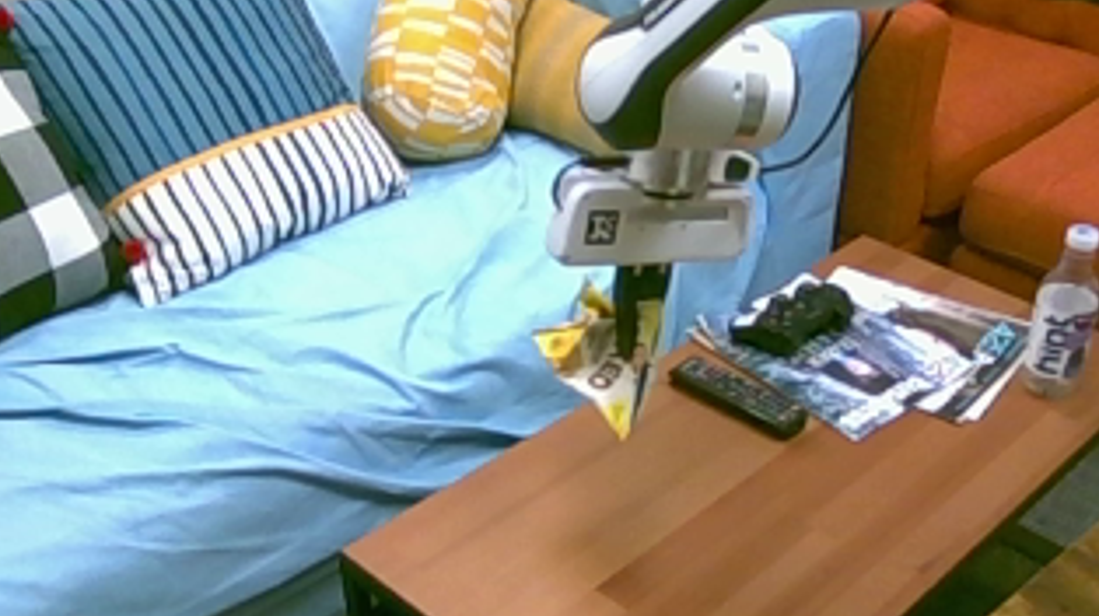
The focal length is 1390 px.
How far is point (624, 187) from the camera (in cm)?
119.2
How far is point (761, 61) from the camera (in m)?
1.08
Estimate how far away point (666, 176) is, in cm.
118.2
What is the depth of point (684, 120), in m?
1.05
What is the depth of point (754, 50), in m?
1.08
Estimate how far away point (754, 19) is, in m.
0.95
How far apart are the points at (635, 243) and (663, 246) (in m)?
0.03
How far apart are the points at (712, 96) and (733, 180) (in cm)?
18.1
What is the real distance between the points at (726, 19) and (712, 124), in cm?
12.7
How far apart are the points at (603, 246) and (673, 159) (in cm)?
9.7
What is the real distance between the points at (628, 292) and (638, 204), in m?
0.09
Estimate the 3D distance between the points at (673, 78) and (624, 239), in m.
0.23
